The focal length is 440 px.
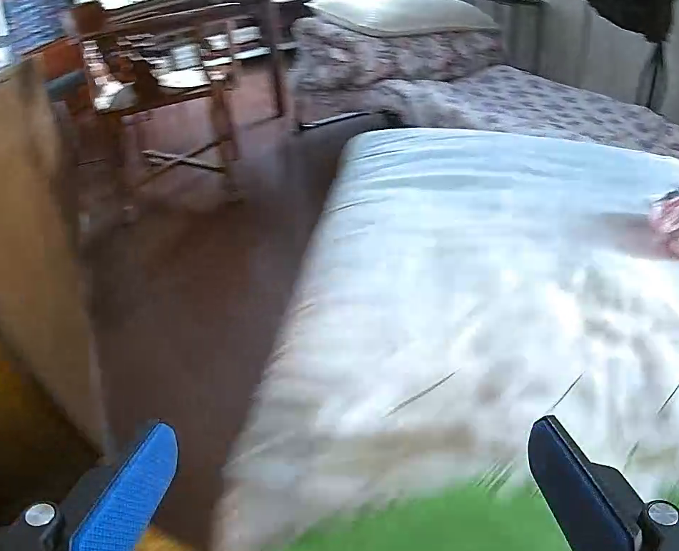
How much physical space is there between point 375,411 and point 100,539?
0.567 feet

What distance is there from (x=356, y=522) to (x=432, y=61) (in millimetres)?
1580

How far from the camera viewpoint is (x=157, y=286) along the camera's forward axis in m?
1.171

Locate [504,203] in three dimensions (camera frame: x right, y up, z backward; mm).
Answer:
(152, 68, -385)

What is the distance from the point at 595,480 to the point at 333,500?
137 millimetres

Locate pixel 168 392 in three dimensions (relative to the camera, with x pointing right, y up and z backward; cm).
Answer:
(-37.3, -25.2, -88.3)

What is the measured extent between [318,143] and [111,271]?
1.013 metres

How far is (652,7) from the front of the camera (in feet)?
3.172

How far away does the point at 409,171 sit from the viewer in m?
0.443

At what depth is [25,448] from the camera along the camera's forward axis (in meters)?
0.546

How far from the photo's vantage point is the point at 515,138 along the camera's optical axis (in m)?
0.496

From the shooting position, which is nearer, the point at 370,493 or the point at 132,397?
the point at 370,493

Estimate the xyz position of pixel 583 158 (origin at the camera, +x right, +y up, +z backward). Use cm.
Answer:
(29.1, 14.4, -45.6)

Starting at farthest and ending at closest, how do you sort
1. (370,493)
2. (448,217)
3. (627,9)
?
(627,9)
(448,217)
(370,493)

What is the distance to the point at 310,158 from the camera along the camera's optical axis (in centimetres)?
171.9

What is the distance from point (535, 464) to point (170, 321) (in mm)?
1073

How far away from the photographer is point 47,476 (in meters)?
0.595

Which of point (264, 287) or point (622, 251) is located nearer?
point (622, 251)

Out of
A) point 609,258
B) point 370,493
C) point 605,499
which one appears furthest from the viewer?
point 609,258

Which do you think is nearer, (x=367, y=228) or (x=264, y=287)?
(x=367, y=228)

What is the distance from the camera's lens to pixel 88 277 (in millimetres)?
1243

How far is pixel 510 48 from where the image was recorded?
1777 mm

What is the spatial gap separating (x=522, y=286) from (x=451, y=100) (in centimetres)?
101.1
